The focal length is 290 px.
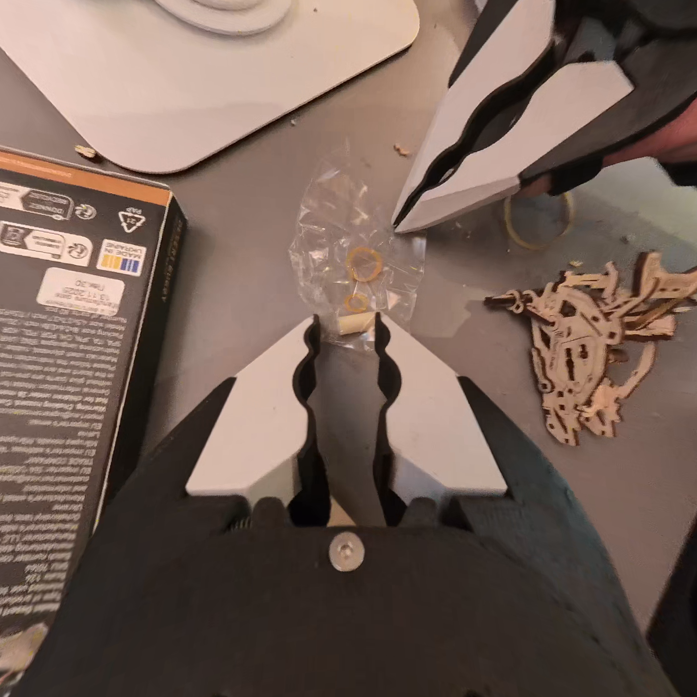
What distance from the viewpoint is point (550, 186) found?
0.517 ft

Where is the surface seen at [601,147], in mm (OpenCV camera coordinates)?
(96, -76, 111)

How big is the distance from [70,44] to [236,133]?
79mm

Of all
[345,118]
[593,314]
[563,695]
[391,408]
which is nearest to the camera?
[563,695]

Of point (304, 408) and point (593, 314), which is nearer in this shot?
point (304, 408)

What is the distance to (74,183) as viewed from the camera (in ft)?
0.367

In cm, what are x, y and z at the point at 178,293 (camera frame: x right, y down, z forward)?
(-8.2, -2.6, 14.0)

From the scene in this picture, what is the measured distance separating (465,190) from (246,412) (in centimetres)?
13.9

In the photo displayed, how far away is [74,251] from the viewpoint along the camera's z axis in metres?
0.108

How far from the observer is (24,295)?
0.336 feet

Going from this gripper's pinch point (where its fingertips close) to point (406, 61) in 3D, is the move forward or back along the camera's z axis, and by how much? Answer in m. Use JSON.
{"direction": "forward", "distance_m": 0.045}

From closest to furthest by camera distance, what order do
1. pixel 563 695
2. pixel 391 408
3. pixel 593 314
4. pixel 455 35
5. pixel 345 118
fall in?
pixel 563 695, pixel 391 408, pixel 593 314, pixel 345 118, pixel 455 35

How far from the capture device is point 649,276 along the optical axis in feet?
0.428

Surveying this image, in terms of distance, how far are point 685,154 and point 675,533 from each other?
246 mm

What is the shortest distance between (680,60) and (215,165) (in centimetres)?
18.9

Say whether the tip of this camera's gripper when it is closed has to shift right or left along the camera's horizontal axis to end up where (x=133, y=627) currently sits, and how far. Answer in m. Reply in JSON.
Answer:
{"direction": "left", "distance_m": 0.030}

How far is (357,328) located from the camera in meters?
0.159

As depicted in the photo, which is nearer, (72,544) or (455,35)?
(72,544)

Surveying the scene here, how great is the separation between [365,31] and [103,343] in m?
0.238

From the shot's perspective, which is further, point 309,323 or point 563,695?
point 309,323

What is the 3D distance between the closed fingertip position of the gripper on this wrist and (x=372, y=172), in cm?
9.7

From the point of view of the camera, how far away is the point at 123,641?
0.132ft

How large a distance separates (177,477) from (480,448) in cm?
7.0

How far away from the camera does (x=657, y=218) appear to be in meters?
0.249

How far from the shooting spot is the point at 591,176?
0.487ft

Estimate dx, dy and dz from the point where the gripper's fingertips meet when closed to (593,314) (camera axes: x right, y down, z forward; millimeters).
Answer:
(128, -2, 1)

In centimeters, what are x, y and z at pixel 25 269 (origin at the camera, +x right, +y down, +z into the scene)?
(-11.4, -2.8, 10.4)
